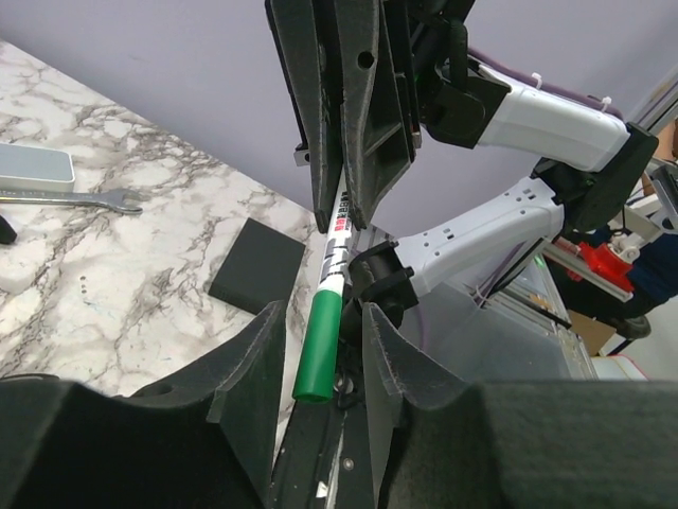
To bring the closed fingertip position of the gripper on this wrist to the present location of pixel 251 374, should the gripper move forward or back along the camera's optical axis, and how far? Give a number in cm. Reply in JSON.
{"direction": "back", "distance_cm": 6.4}

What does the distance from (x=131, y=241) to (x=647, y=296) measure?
4.459 ft

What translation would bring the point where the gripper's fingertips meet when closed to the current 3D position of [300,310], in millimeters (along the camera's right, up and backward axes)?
(-53, -52, -436)

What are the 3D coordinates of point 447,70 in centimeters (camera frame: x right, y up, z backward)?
(7.9, 14.2, -31.0)

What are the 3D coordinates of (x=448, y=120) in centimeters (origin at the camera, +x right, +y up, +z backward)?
(8.3, 10.9, -32.3)

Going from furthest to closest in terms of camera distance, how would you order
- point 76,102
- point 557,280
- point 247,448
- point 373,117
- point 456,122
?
point 557,280
point 76,102
point 456,122
point 373,117
point 247,448

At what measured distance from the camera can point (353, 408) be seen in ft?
1.652

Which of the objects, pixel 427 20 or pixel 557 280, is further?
pixel 557 280

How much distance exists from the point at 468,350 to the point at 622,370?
955 millimetres

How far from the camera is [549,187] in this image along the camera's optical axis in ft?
1.567

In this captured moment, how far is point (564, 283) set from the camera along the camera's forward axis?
4.122 feet

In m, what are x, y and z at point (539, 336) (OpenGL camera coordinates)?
(0.408, -0.159, -0.855)

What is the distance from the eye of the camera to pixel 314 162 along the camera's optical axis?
0.638 feet

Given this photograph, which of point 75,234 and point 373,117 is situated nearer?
point 373,117

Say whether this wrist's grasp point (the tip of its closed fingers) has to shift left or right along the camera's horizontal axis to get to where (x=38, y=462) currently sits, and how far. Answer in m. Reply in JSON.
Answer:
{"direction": "left", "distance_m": 0.016}

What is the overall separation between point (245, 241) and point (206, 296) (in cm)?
10.9

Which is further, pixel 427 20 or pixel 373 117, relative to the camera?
pixel 427 20

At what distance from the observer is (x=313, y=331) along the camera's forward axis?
0.456 feet

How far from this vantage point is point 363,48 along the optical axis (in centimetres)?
19.7

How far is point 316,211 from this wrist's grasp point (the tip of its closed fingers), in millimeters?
57

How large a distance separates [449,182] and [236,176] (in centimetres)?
38.9

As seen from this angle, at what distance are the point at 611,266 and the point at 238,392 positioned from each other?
1346 millimetres

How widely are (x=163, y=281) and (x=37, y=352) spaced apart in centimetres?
15.4

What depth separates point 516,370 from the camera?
28.59 inches

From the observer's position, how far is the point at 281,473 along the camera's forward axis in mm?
410

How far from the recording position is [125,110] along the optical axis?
28.85 inches

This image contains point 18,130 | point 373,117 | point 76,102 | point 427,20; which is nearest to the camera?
point 373,117
